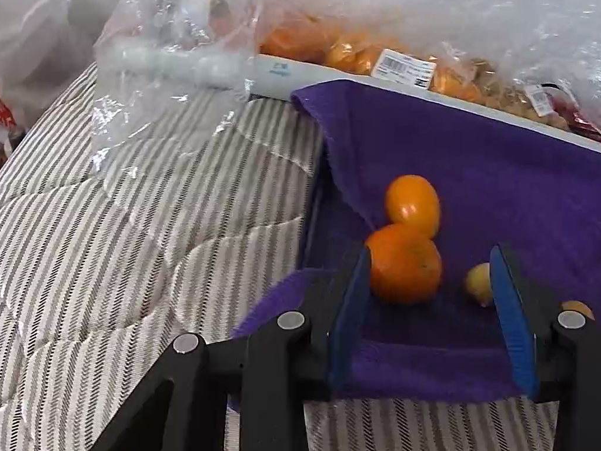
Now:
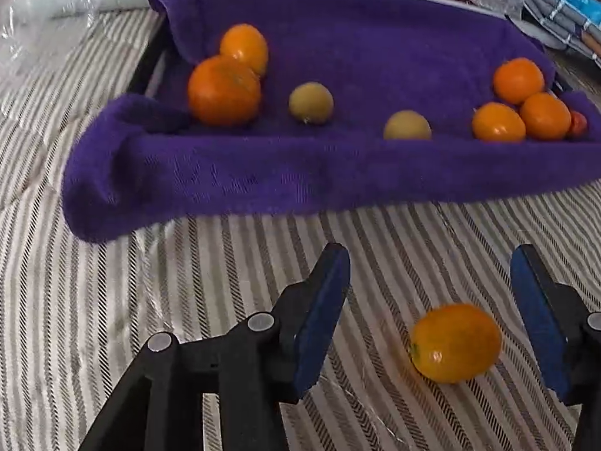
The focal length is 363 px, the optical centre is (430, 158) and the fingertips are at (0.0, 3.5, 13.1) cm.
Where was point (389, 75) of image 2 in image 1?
[545, 239]
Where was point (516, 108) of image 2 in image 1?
out of view
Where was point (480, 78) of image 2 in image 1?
out of view
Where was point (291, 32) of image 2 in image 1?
[447, 171]
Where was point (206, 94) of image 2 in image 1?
[390, 274]
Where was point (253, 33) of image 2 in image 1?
[425, 186]
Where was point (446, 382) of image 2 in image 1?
out of view
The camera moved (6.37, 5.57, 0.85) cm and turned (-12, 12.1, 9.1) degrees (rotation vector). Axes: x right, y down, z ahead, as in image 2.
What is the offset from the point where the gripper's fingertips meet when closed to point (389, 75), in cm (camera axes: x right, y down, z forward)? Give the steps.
Same point in image 1: (545, 239)
Lens distortion: too large to triangulate
Depth by eye ≈ 26.3 cm
Right of the camera ≈ -3.1 cm
Down from the camera ≈ -6.2 cm
Offset = (right, down, depth) - fingertips = (-3.1, -6.2, 26.3) - (0.0, 3.5, 13.1) = (-3.1, -9.7, 13.2) cm
Between the fingers? no
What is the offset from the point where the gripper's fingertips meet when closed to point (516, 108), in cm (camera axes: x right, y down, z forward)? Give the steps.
Same point in image 1: out of view, so can't triangulate
Depth by eye ≈ 28.7 cm
Right of the camera ≈ 6.9 cm
Down from the camera ≈ -4.1 cm
Offset = (right, down, depth) - fingertips = (6.9, -4.1, 28.7) - (0.0, 3.5, 13.1) = (6.9, -7.6, 15.6) cm
Between the fingers? no
